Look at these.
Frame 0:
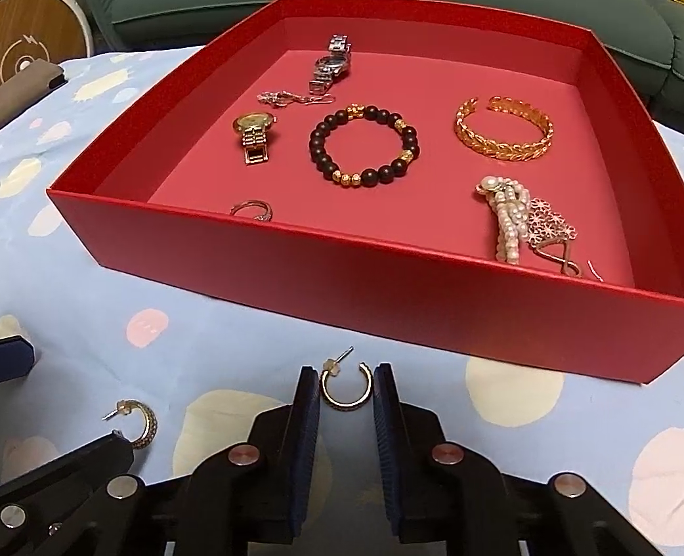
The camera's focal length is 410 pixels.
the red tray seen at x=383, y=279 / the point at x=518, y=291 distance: 0.04 metres
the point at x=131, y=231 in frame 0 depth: 0.13 metres
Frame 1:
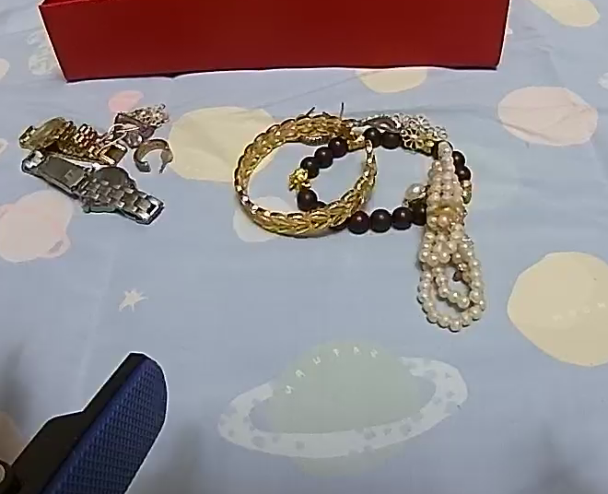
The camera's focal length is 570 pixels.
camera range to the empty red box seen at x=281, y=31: 0.26 metres
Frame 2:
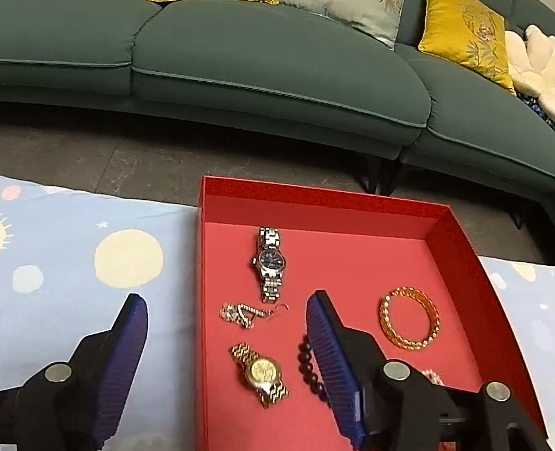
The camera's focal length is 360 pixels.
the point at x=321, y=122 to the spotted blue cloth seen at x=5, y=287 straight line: 0.71 metres
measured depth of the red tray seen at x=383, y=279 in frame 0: 0.11 metres
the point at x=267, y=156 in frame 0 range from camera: 0.20 metres
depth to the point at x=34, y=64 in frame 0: 0.38 metres
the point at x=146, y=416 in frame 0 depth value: 0.12 metres
